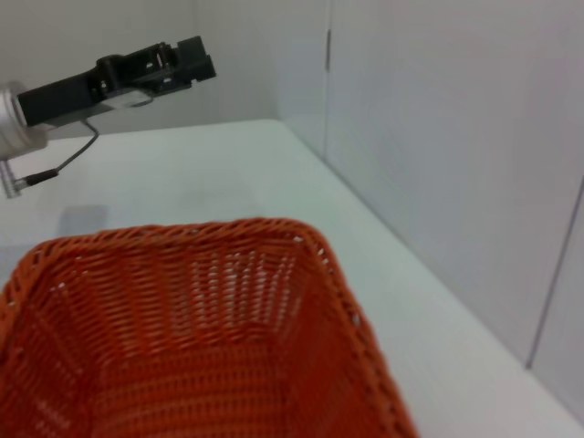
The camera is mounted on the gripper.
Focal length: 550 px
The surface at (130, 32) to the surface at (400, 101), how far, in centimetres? Straight line: 87.5 centimetres.
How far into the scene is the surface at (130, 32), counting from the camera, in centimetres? 122.7 centimetres.
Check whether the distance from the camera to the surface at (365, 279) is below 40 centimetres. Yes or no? no
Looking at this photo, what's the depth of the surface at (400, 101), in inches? It's about 21.7 inches away.
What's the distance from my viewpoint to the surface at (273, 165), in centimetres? Somewhere near 77.9 centimetres.
